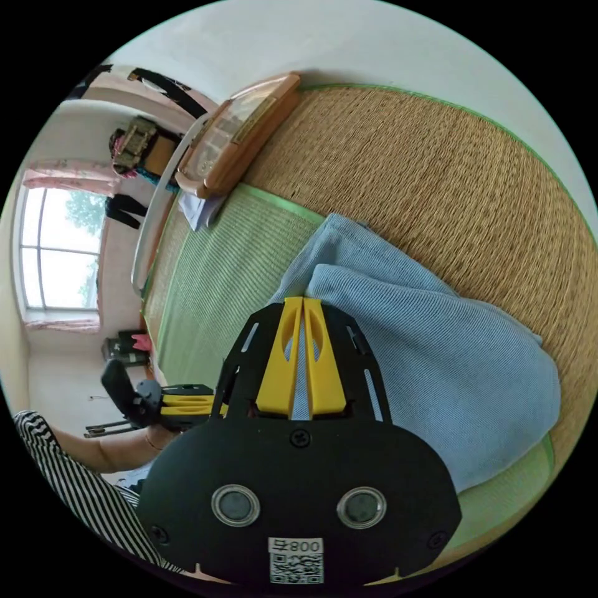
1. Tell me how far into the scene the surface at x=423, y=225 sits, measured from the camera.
13.2 cm.
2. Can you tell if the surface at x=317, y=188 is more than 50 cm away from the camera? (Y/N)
N.
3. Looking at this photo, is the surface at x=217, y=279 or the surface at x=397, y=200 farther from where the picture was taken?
The surface at x=217, y=279.
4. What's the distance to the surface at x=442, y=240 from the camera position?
12.3 cm.
